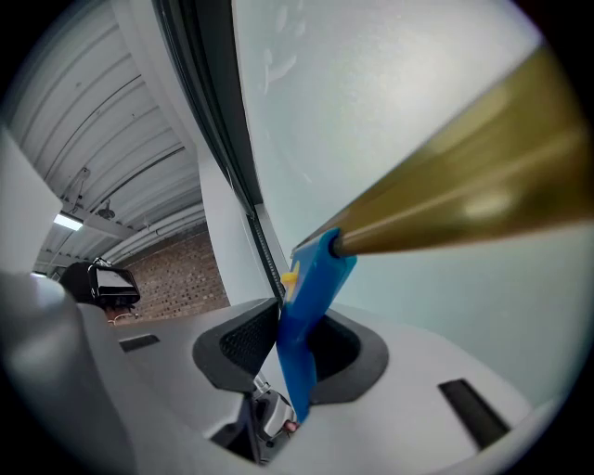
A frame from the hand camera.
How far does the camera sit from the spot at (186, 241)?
Approx. 1.59m.
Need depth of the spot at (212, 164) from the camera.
Approx. 0.78m.
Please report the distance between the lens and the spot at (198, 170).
Approx. 1.28m.
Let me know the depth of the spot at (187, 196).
Approx. 1.52m.
